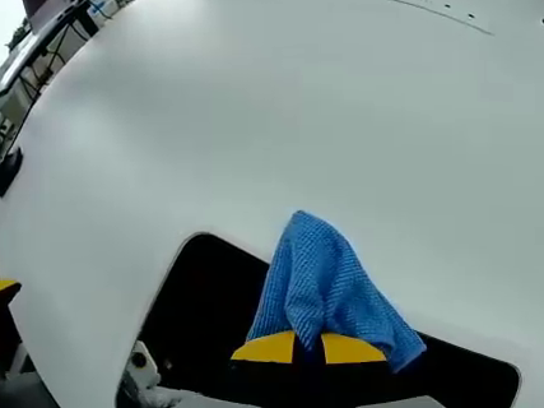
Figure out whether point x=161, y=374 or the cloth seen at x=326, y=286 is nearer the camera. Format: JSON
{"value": "cloth seen at x=326, y=286"}
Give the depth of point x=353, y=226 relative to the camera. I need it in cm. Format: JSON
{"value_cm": 15}
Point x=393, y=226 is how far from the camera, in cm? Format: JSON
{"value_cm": 14}
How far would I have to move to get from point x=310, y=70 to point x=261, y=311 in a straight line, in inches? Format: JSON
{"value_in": 8}
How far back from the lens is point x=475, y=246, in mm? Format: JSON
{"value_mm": 125}
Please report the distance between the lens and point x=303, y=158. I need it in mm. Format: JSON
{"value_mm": 174}
